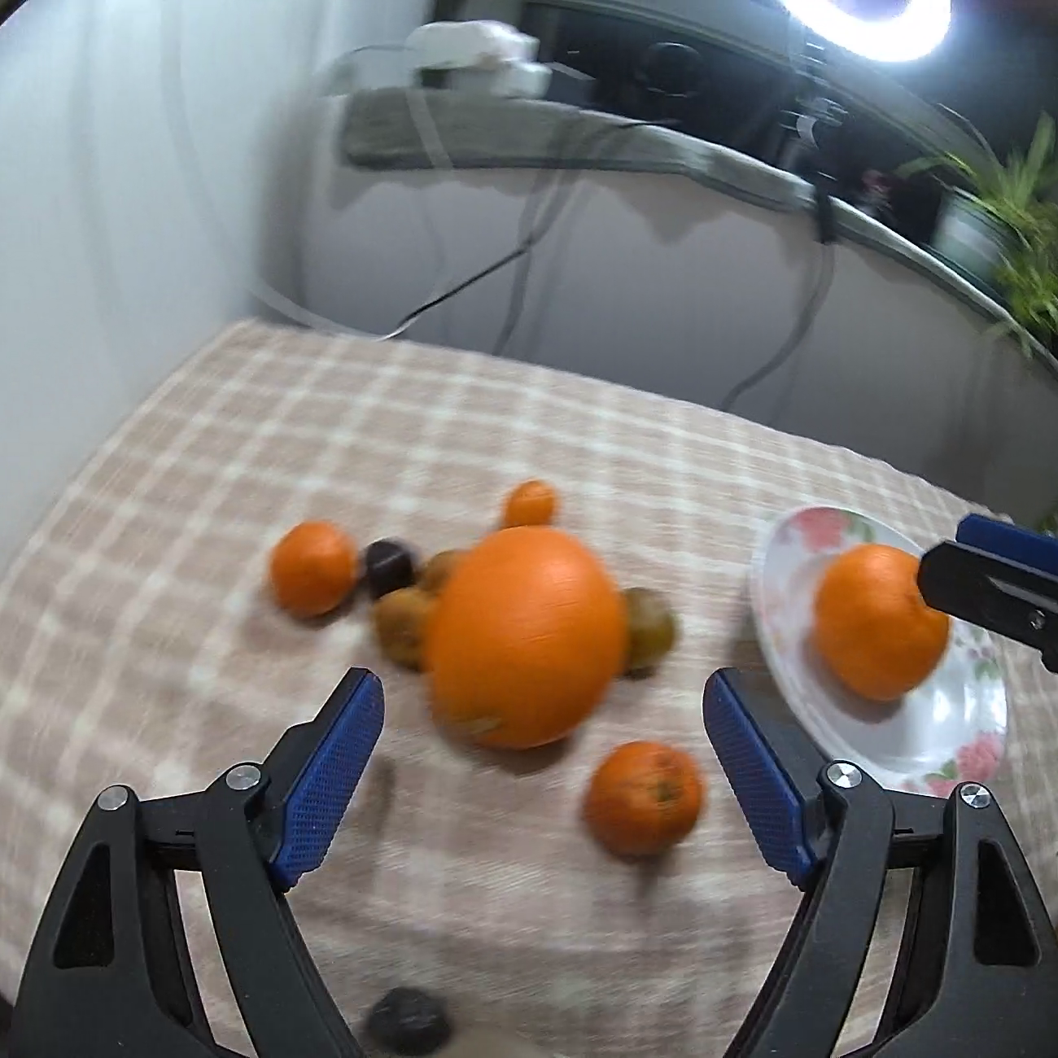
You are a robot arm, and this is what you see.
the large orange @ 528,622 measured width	58 millimeters.
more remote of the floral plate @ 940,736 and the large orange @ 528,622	The floral plate.
